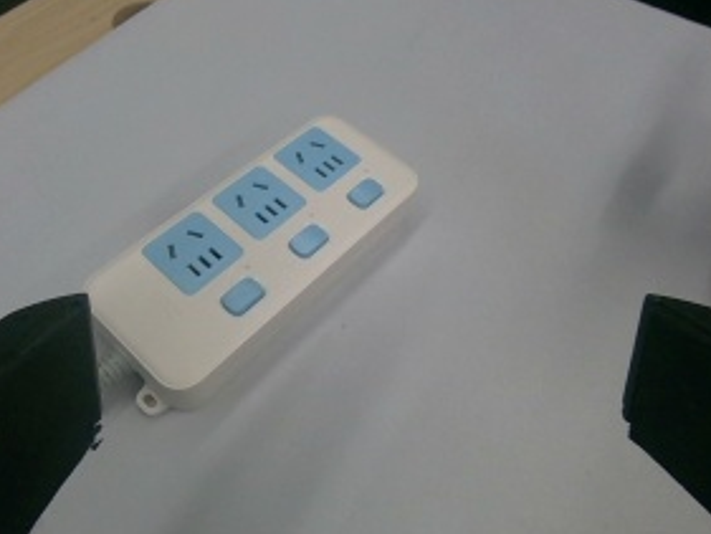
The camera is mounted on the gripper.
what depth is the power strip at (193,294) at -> 23.7 centimeters.
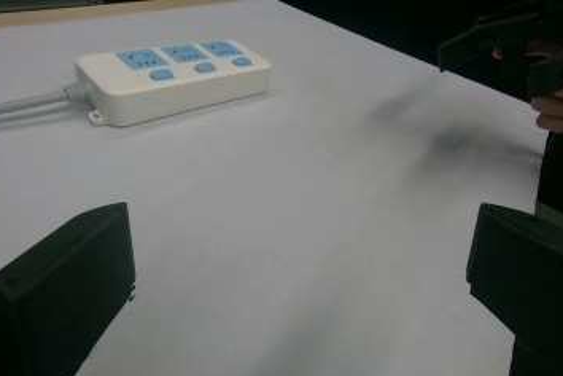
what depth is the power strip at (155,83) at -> 26.7 centimeters.
